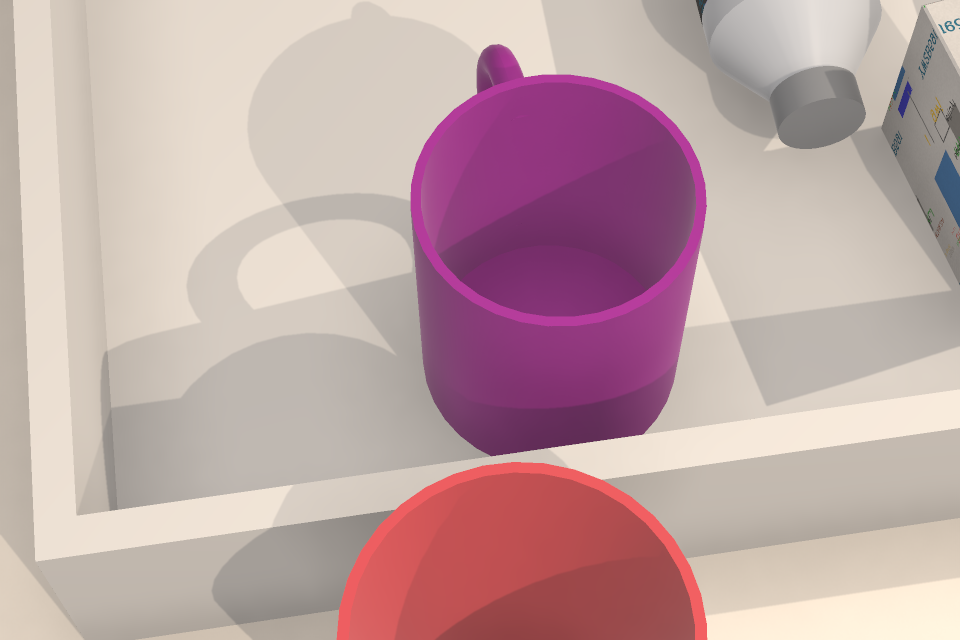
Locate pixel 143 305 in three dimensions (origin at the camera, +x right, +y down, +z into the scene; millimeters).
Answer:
(-114, -5, 620)

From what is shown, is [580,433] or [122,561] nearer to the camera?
[122,561]

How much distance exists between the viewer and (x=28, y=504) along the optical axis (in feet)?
1.934

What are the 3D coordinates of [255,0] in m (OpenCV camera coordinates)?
(-0.084, -0.119, 0.680)

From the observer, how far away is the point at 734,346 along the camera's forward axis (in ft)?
2.004

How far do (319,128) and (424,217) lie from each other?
125 millimetres

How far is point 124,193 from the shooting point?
641 mm

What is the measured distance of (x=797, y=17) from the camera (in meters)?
0.609

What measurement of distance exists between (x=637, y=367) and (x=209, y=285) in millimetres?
164

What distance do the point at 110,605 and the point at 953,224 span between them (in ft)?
0.987

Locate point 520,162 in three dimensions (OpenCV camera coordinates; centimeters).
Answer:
(1.3, -5.0, 57.7)

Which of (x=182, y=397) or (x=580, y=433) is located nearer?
(x=580, y=433)

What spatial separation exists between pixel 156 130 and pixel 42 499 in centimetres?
18.6

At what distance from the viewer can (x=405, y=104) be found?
2.158 ft

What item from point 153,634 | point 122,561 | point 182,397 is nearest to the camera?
point 122,561

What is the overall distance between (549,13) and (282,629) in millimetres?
252

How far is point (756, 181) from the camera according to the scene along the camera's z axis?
0.641 meters

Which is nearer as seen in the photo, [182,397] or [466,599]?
[466,599]

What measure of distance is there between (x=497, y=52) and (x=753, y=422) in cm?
14.1

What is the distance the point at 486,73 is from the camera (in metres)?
0.578

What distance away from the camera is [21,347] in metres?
0.616

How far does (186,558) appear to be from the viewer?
0.516 meters

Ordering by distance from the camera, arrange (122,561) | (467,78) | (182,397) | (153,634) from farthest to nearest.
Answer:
(467,78)
(182,397)
(153,634)
(122,561)
